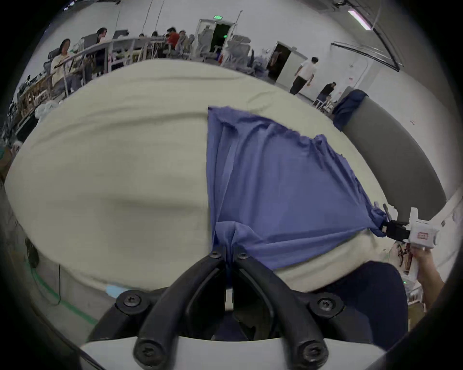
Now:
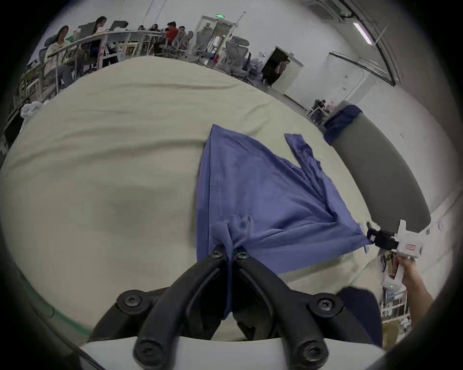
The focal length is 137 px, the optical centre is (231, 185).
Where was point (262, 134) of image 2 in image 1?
[268, 114]
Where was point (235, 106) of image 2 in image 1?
[241, 92]
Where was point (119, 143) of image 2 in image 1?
[134, 118]
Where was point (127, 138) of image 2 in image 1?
[142, 115]
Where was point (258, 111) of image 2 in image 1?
[264, 97]
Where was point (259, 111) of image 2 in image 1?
[264, 97]
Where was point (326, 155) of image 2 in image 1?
[335, 138]
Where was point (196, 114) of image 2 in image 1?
[204, 97]
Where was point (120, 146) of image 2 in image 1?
[136, 120]
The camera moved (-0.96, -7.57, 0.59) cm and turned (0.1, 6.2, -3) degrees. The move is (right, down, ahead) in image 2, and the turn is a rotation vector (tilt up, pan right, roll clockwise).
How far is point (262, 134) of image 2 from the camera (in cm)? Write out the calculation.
Same point in image 1: (268, 114)
Lens distortion: too large to triangulate
Estimated depth ≈ 45.3 cm
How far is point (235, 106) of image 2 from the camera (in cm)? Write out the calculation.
Same point in image 1: (241, 92)
Lens distortion: too large to triangulate
Estimated depth ≈ 50.1 cm
